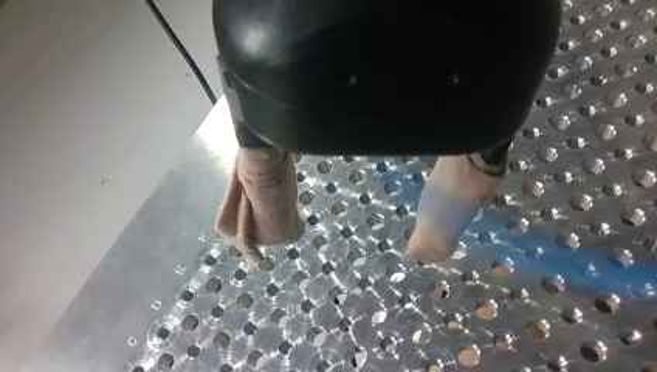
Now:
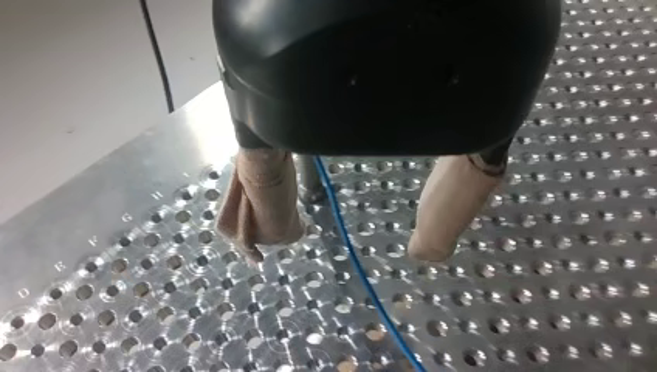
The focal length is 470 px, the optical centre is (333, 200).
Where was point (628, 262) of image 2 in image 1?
out of view
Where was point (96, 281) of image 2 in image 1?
[198, 307]
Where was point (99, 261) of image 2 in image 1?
[193, 287]
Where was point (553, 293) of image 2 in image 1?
out of view
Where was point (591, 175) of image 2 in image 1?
out of view
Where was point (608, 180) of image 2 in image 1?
out of view
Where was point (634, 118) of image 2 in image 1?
out of view
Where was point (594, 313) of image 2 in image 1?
out of view
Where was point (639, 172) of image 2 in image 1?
out of view
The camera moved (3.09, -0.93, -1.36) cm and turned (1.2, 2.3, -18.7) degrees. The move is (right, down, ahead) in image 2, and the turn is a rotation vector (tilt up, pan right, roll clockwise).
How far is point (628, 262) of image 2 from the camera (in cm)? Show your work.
In image 1: out of view, so can't triangulate
Estimated depth ≈ 23.6 cm
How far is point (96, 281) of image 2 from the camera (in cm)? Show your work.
In image 1: (198, 307)
Lens distortion: small
Without the rotation = (198, 307) rotated by (-1.2, -2.3, 18.7) degrees = (148, 266)
Parallax in x = 148 - 96 = 52 px
Pixels from centre = 148 - 333 = -185 px
Depth = (focal length * move right - pixels from centre * move ahead) / parallax = (470 * 3.09 - (-185) * (-1.36)) / 52 = (1452.3 - 251.6) / 52 = 1200.7 / 52 = 23.1 cm
